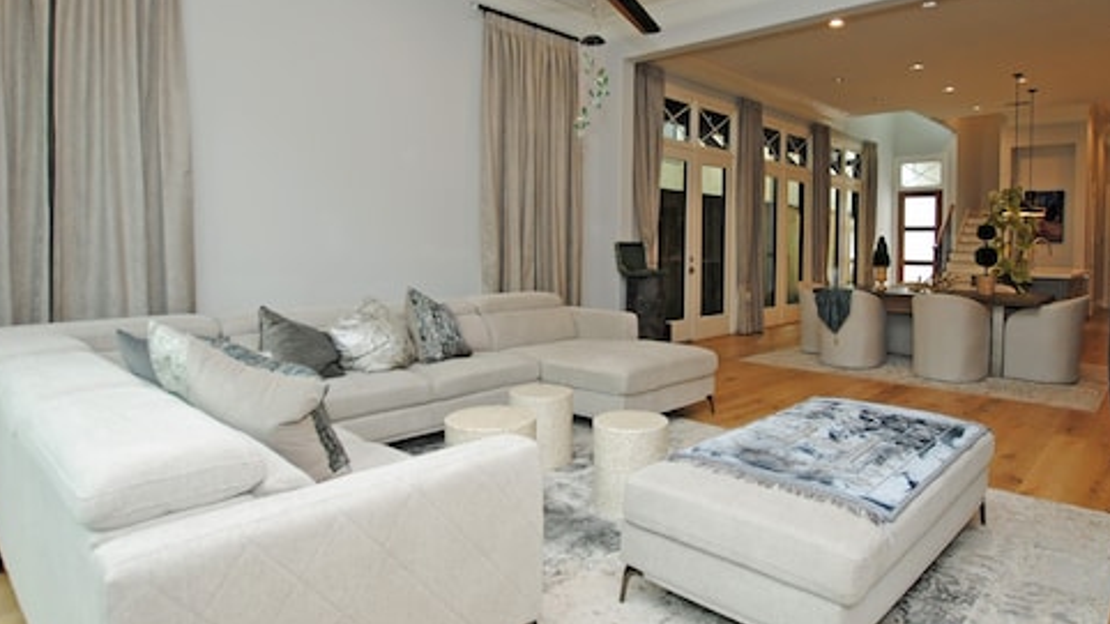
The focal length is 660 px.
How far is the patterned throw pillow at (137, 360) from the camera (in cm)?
225.0
